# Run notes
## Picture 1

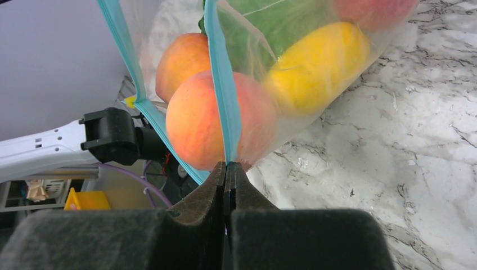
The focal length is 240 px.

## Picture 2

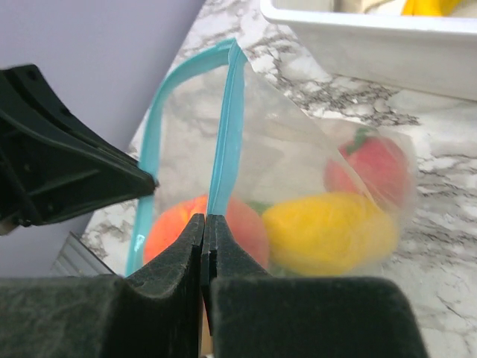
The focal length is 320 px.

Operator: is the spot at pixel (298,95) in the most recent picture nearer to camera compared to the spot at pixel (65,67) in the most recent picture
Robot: yes
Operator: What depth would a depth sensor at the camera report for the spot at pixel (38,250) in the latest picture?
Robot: The camera is separated from the spot at pixel (38,250) in the latest picture by 67.5 centimeters.
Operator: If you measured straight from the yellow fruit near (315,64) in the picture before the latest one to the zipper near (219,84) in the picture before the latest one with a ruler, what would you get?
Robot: Taking depth into account, the yellow fruit near (315,64) in the picture before the latest one and the zipper near (219,84) in the picture before the latest one are 9.3 centimeters apart.
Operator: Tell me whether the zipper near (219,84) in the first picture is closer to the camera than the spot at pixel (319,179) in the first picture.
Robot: yes
